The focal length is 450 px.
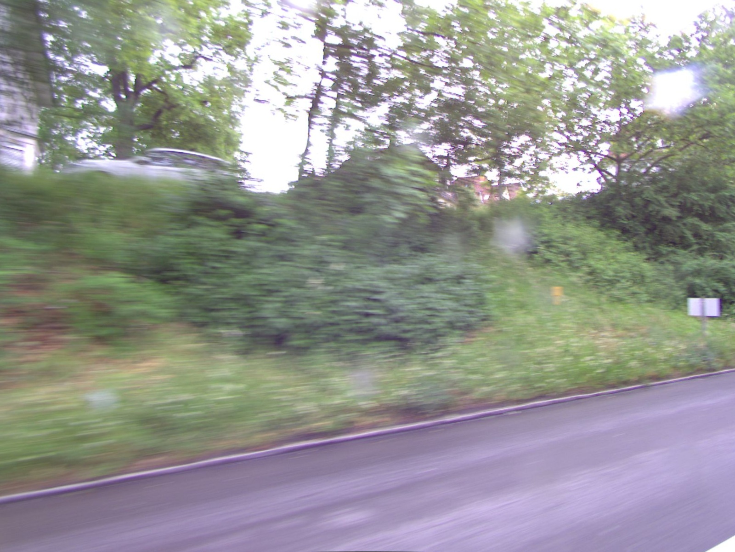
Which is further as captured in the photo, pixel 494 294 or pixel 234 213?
pixel 494 294

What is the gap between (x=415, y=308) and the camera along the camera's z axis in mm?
7307

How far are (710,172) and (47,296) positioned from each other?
18.2m

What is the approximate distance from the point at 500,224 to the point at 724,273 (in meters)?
6.58

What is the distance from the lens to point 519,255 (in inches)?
523

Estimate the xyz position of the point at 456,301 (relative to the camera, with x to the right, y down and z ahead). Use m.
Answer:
(1.61, 0.45, 8.18)

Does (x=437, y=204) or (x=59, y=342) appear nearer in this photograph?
(x=59, y=342)

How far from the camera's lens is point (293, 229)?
798 cm

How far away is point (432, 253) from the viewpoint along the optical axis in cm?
1024

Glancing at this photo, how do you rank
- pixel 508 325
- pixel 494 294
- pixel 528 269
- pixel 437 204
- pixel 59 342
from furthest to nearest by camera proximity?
pixel 437 204 > pixel 528 269 > pixel 494 294 > pixel 508 325 > pixel 59 342

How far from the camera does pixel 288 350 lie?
6351mm

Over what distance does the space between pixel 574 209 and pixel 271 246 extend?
1329cm

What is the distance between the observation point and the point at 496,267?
1181 centimetres

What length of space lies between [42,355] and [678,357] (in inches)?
424

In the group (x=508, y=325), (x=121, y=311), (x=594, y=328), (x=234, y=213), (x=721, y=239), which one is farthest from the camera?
(x=721, y=239)

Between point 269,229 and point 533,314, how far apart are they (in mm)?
5620

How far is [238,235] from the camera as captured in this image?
766cm

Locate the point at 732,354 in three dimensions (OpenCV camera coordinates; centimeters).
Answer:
(833, 172, 1023)

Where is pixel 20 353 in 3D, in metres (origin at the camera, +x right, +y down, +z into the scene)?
(-4.05, 0.87, 5.31)

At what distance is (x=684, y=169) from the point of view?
17.0 meters

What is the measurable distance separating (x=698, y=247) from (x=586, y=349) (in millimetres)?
10885

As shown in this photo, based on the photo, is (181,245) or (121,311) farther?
(181,245)

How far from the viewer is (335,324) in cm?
662
